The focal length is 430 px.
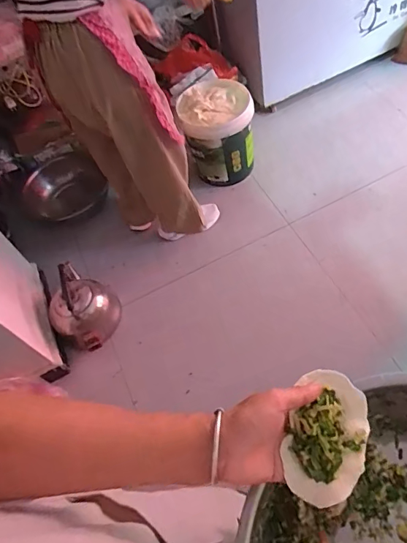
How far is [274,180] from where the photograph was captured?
6.003 ft

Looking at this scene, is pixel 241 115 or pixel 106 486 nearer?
pixel 106 486

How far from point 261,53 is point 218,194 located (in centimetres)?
63.0

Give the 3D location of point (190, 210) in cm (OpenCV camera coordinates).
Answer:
(-4.4, -22.8, 156.6)

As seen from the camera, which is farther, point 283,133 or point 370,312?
point 283,133

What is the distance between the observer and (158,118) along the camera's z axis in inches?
45.16

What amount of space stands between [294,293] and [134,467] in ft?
4.17

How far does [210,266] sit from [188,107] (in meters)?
0.62

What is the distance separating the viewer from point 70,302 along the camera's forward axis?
148.8 centimetres

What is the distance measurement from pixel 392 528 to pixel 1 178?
192.6 centimetres

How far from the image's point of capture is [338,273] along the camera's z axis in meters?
1.60

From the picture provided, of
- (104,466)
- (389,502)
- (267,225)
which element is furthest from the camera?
(267,225)

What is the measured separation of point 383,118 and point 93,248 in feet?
4.63

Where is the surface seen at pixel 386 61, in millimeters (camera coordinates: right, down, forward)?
(900, -1036, 1957)

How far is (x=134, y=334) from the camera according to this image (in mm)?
1589

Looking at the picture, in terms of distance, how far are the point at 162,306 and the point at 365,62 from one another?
152.0 cm

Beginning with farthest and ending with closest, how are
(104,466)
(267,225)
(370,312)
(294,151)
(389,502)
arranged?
(294,151)
(267,225)
(370,312)
(389,502)
(104,466)

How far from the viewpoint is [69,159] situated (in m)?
1.94

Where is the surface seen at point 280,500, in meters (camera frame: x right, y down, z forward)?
(0.090, 0.261, 0.515)

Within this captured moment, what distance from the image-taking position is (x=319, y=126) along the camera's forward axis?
1.90 m

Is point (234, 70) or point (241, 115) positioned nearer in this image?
point (241, 115)

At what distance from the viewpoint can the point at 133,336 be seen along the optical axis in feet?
5.21

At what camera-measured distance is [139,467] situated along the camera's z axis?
0.40 meters
